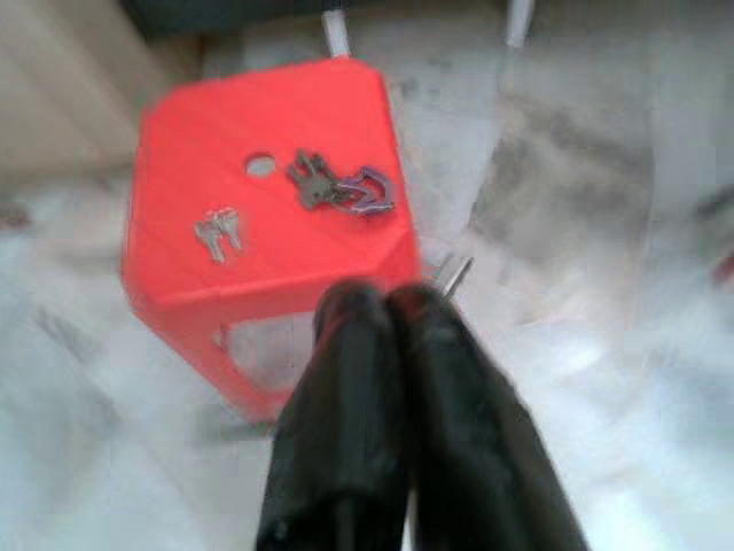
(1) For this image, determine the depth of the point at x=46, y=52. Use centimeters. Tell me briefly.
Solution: Looks like 75.6 cm.
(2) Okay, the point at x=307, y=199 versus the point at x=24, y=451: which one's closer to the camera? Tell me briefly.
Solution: It's the point at x=307, y=199.
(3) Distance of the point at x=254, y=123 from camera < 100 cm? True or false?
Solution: True
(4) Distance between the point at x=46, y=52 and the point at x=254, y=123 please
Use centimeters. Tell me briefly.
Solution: The distance is about 51.7 cm.
